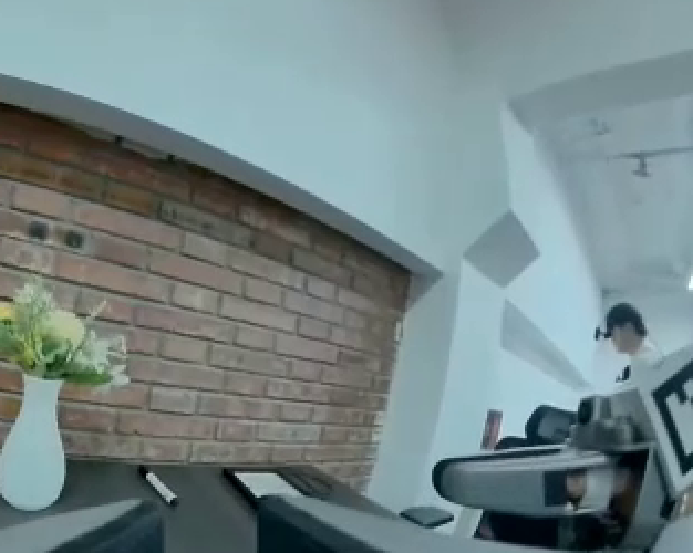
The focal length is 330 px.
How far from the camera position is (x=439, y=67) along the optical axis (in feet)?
4.54

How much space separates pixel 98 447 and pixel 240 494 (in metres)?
0.32

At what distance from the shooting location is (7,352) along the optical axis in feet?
0.92

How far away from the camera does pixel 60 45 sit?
1.327ft

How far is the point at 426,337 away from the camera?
1198mm

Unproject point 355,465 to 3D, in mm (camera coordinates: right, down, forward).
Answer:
(65, 629, 1062)

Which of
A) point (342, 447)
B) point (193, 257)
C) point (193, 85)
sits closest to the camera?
point (193, 85)

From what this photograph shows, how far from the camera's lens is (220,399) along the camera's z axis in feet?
2.33

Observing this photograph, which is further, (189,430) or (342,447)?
(342,447)

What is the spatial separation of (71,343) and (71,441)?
318mm

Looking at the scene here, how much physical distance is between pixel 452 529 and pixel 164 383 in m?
1.30

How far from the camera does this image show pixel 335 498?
2.226 feet

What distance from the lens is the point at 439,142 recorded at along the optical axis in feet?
4.13

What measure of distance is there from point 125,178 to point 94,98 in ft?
0.62

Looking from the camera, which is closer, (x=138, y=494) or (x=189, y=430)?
(x=138, y=494)

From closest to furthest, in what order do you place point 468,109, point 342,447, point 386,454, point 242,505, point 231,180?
point 242,505 < point 231,180 < point 342,447 < point 386,454 < point 468,109

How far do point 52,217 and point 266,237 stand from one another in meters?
0.51

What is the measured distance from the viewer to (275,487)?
0.64 meters

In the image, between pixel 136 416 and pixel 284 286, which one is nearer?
pixel 136 416

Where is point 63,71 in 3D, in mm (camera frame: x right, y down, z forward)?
(-435, -387, 407)

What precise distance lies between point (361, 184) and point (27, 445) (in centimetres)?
91.7

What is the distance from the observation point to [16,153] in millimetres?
432

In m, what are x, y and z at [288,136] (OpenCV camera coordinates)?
(-0.113, -0.319, 0.752)
